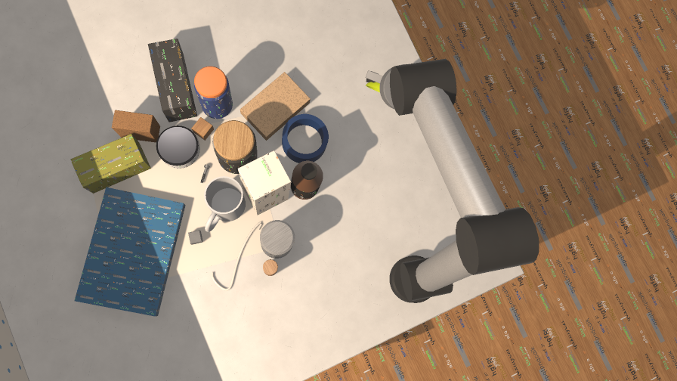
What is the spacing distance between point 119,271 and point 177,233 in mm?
132

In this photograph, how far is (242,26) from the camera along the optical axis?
4.190 ft

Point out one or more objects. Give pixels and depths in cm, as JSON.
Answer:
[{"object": "box", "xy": [265, 182], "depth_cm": 101.9}]

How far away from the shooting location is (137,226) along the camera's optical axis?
3.768 ft

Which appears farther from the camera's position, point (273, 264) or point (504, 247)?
point (273, 264)

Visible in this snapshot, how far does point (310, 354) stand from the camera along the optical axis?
3.838 feet

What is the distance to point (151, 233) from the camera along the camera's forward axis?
1.149m

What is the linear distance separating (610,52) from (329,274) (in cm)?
169.9

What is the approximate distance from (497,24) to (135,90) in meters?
1.527

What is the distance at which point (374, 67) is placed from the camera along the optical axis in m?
1.296

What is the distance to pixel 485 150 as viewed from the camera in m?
2.145

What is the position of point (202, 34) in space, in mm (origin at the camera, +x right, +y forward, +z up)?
(-300, 1263, 343)

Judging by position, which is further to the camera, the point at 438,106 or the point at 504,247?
the point at 438,106

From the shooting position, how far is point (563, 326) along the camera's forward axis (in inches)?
81.12

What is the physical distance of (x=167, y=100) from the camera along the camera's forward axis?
1147 millimetres

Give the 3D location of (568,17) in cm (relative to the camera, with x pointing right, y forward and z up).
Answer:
(91.4, 228.5, 68.9)

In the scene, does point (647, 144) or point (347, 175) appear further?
point (647, 144)

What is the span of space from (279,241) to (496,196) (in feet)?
1.529
